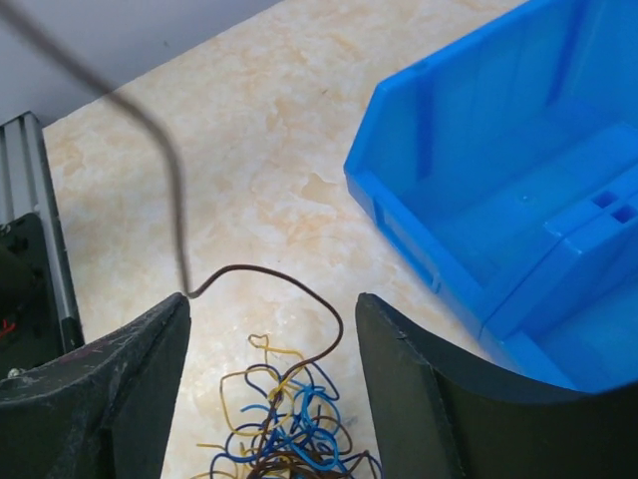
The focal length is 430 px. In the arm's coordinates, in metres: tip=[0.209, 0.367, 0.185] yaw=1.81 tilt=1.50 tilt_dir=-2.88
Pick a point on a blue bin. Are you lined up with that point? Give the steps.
Blue bin: at (527, 162)
Where the gripper would land if lowered vertically: (333, 418)
Error right in the image ≈ 0.173 m
Error up in the image ≈ 0.189 m
Image right, in the arm's axes = (cos(yaw), sin(yaw)) = (cos(1.81), sin(1.81)) = (-0.237, 0.972)
Image up, in the arm's axes = (-sin(yaw), cos(yaw)) = (-0.972, -0.237)
Move = error right × image right + error up × image up = 0.173 × (-0.237, 0.972) + 0.189 × (-0.972, -0.237) = (-0.225, 0.123) m
Target = tip + move = (0.209, 0.367) + (-0.225, 0.123) = (-0.016, 0.490) m
Distance to move = √((-0.225)² + 0.123²) = 0.256 m
Lined up (within 0.02 m)? 0.256 ≥ 0.02, so no
